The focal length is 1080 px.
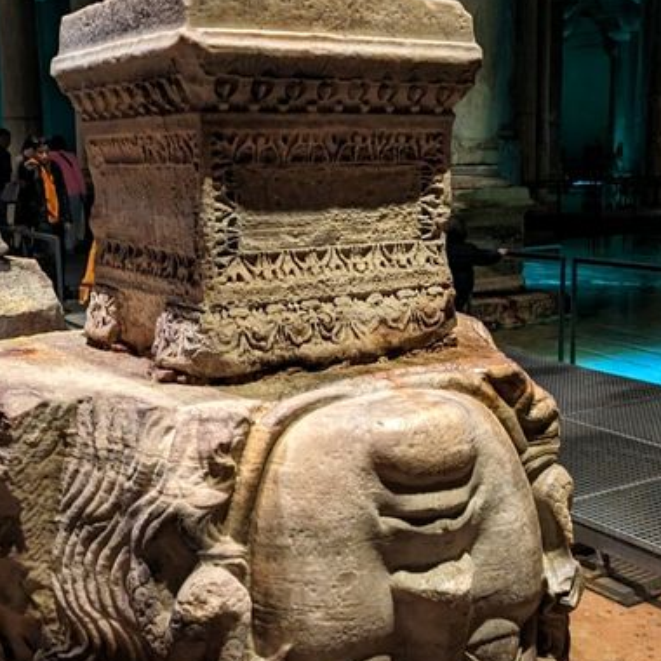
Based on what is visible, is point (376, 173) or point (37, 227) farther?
point (37, 227)

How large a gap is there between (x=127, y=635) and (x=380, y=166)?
50.6 inches

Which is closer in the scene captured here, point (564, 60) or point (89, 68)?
point (89, 68)

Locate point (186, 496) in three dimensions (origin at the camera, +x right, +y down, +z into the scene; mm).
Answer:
(-282, 326, 2099)

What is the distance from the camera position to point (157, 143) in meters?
2.62

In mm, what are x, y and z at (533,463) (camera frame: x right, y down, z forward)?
(490, 321, 2579)

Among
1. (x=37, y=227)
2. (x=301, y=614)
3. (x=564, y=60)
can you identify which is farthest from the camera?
(x=564, y=60)

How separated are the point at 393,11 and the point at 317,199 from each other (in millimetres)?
471

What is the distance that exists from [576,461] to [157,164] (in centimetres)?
244

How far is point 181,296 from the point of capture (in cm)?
258

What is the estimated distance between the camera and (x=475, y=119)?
9.73 metres

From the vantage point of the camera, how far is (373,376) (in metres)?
2.49

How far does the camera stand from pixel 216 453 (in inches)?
84.9

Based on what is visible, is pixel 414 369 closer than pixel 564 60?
Yes

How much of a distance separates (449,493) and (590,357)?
19.7 feet

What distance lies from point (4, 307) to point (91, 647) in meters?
4.67

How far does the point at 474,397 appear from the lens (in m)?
2.50

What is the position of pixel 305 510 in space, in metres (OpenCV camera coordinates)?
(-0.05, 0.36, 2.16)

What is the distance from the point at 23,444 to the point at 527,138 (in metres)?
17.6

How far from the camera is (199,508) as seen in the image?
6.85 ft

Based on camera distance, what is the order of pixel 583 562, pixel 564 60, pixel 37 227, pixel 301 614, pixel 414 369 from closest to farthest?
pixel 301 614, pixel 414 369, pixel 583 562, pixel 37 227, pixel 564 60

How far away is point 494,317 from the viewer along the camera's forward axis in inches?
367

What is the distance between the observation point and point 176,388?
246 cm
